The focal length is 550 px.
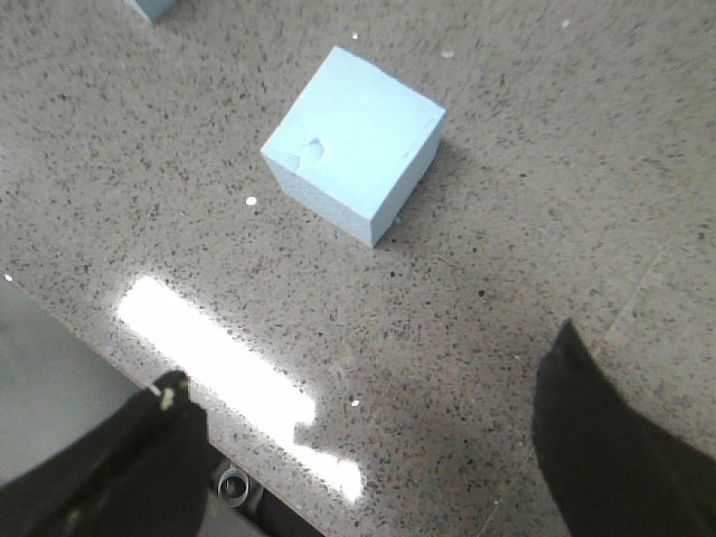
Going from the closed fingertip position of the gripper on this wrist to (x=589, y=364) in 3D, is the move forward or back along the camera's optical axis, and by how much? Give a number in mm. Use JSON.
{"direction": "forward", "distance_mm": 41}

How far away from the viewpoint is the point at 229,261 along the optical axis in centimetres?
29.6

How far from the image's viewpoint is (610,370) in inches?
10.95

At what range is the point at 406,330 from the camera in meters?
0.29

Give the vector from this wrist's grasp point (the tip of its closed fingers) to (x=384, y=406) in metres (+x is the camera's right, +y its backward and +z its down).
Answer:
(0.012, -0.162, 0.044)

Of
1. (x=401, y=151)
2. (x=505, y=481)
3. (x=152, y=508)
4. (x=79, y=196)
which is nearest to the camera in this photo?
(x=152, y=508)

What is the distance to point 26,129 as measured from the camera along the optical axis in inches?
12.44

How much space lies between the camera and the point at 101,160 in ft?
1.02

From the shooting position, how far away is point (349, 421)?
278 millimetres

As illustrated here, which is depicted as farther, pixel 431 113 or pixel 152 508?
pixel 431 113

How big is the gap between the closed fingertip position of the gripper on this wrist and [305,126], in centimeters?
15.7

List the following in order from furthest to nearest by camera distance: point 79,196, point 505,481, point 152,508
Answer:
point 79,196, point 505,481, point 152,508

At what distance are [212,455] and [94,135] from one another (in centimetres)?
18.8

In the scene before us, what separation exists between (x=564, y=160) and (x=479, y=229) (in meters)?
0.06

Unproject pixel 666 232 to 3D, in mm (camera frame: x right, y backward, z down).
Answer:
(163, -291, -12)

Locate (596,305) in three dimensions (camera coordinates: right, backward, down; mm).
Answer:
(124, -284, 26)

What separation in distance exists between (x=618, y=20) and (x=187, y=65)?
0.810 ft

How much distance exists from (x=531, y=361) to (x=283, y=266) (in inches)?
5.40

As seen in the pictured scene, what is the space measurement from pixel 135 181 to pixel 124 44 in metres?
0.09

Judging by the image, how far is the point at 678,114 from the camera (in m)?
0.30

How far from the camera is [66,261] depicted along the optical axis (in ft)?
0.98

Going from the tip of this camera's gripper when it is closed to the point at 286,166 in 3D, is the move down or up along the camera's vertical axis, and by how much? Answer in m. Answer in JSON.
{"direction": "up", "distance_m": 0.071}

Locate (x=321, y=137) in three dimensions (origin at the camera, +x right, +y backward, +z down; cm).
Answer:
(-1.4, -24.2, -5.2)

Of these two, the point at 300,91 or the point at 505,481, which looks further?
the point at 300,91

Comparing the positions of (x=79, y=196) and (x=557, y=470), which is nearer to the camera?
(x=557, y=470)

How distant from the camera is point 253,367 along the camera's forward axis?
0.28 meters

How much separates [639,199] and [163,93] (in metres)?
0.27
